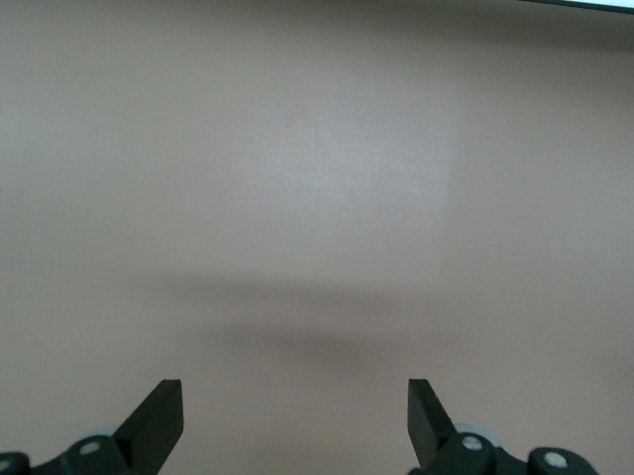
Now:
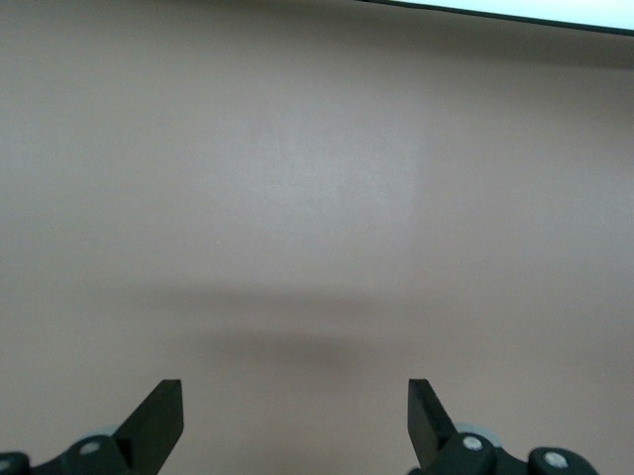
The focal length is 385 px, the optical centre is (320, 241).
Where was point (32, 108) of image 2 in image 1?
[76, 92]
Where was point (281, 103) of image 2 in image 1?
[317, 89]
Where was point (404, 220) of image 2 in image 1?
[438, 209]
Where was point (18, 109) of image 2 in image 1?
[64, 93]
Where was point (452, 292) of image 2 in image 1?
[484, 284]
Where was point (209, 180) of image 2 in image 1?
[244, 165]
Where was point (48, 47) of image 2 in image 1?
[92, 33]
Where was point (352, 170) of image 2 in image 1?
[386, 158]
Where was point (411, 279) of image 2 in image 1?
[443, 269]
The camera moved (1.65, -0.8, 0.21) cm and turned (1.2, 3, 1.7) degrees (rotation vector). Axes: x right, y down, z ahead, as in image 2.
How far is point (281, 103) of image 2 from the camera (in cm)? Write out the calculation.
Same point in image 1: (317, 89)
Lens distortion: small
Without the rotation = (317, 89) rotated by (-1.2, -3, -1.7) degrees = (293, 98)
Parallax in x = 293 − 281 = 12 px
Pixels from centre = 293 − 320 = -27 px
Depth = (focal length × move right − pixels from centre × move ahead) / parallax = (385 × 1.65 − (-27) × 0.21) / 12 = (635.25 − (-5.67)) / 12 = 640.92 / 12 = 53.4 cm
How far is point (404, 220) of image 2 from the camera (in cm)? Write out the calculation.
Same point in image 1: (438, 209)
Lens distortion: small
Without the rotation = (438, 209) rotated by (-1.2, -3, -1.7) degrees = (415, 214)
Parallax in x = 415 − 404 = 11 px
Pixels from centre = 415 − 320 = 95 px
Depth = (focal length × move right − pixels from centre × move ahead) / parallax = (385 × 1.65 − 95 × 0.21) / 11 = (635.25 − 19.95) / 11 = 615.3 / 11 = 55.9 cm
